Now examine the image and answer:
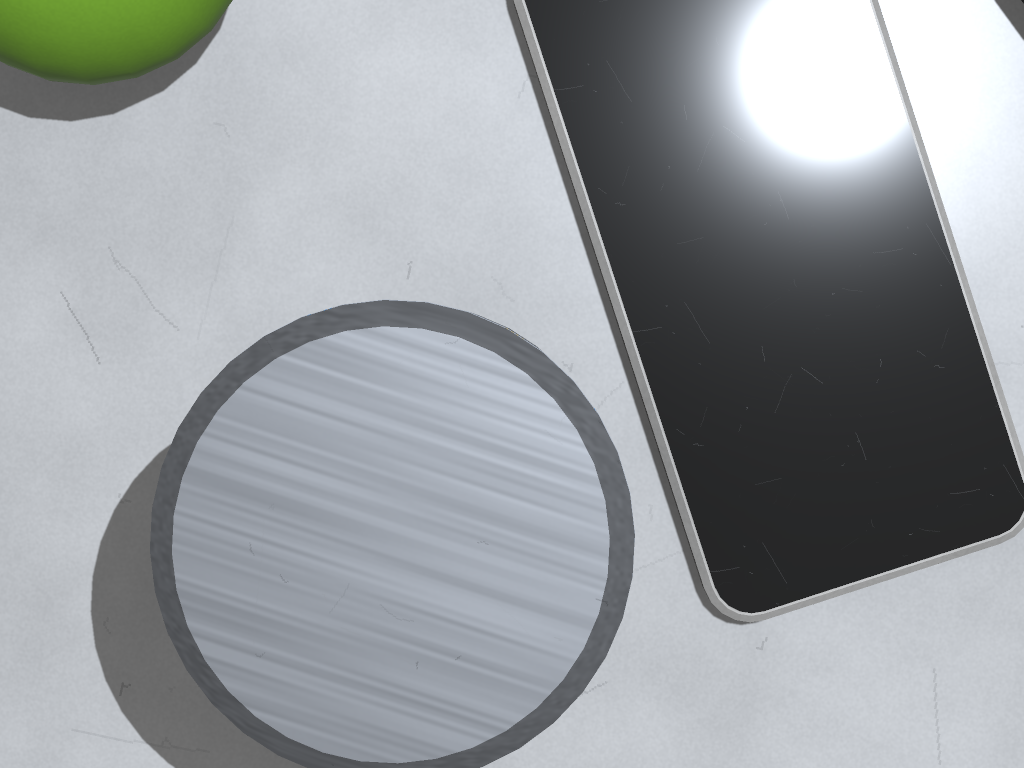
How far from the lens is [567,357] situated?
1.405 feet

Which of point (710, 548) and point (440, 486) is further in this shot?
point (710, 548)

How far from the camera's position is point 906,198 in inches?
16.50

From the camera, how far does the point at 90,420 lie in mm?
429

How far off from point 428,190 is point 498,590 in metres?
0.130

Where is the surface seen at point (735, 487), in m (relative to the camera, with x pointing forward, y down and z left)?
(0.421, 0.021, -0.044)

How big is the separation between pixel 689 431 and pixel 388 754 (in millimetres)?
123

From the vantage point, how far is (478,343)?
0.318m

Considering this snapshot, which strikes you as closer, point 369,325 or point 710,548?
point 369,325

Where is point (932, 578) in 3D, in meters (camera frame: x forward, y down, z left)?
(0.429, 0.039, -0.085)

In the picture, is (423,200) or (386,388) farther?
(423,200)

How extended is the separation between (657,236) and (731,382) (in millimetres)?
32

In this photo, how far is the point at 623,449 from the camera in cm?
42.9

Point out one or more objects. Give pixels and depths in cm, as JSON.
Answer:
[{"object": "can", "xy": [392, 539], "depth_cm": 31.9}]

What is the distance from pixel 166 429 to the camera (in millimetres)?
429

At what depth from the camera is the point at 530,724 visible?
0.321 metres

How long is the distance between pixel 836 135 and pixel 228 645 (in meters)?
0.171

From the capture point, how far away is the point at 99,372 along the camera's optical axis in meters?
0.428
